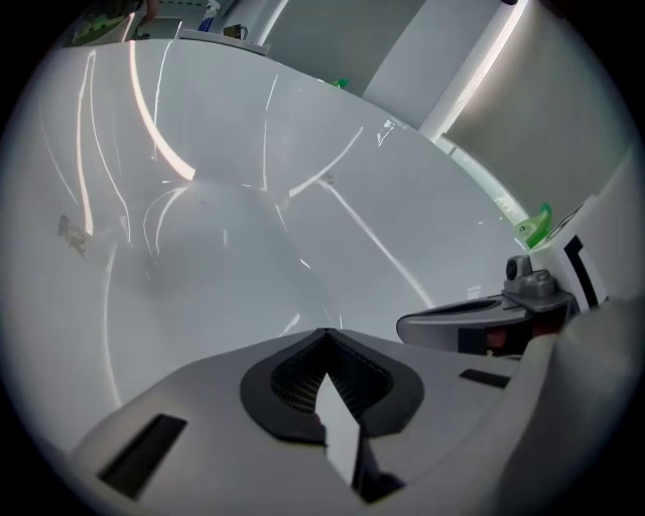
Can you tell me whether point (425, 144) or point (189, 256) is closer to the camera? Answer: point (425, 144)
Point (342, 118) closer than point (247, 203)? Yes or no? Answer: yes
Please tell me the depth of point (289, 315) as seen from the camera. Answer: about 0.330 meters
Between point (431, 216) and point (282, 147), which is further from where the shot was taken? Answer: point (282, 147)
